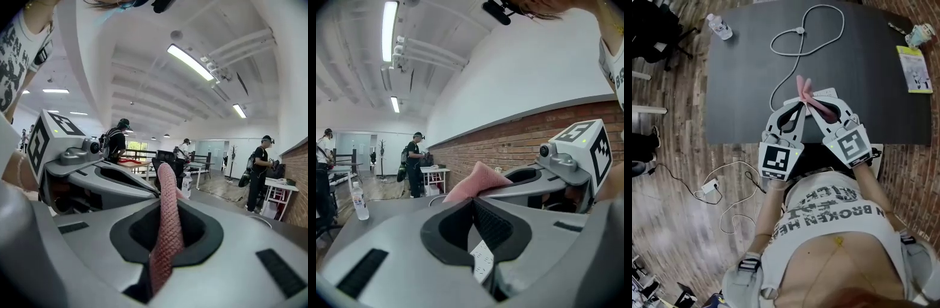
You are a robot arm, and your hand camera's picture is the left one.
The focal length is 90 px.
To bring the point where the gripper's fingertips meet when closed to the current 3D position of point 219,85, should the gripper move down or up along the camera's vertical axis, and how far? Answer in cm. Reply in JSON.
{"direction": "up", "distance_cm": 188.8}

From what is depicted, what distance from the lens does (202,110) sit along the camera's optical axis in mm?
4225

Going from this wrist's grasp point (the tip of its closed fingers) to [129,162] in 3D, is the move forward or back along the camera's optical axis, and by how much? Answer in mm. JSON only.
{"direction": "forward", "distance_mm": 1851}

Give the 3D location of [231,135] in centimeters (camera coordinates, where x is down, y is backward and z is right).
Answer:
(-107.0, -384.0, 427.3)

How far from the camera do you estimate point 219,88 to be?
5.617 ft

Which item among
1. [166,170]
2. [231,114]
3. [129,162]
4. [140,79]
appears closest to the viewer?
[166,170]

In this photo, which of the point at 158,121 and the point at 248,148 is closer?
the point at 248,148

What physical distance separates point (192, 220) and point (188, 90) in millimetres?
3909

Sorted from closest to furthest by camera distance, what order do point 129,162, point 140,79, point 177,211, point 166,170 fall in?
point 177,211 → point 166,170 → point 129,162 → point 140,79

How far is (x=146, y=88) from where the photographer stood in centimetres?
312.5

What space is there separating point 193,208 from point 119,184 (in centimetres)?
7.9

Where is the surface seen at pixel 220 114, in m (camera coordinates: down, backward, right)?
(-2.189, -3.817, 3.593)

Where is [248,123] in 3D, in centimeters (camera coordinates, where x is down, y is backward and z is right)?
(-155.2, -289.2, 465.1)

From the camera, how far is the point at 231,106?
2925mm

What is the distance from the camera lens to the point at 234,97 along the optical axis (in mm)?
1829

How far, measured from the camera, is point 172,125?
222.13 inches

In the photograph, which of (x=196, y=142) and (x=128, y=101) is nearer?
(x=128, y=101)

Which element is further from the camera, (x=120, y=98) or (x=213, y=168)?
(x=213, y=168)

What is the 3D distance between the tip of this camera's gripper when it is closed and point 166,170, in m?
0.030

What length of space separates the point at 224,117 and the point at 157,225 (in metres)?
6.030

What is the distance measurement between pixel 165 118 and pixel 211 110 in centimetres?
286.4

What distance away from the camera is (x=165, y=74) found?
7.399 ft

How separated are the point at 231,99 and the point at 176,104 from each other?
2496 mm

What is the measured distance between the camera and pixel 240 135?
3.351 meters

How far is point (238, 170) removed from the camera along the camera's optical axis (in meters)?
3.404

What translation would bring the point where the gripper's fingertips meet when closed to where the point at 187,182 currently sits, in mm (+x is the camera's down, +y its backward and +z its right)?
(174, -526, 237)

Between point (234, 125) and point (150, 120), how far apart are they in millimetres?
5112
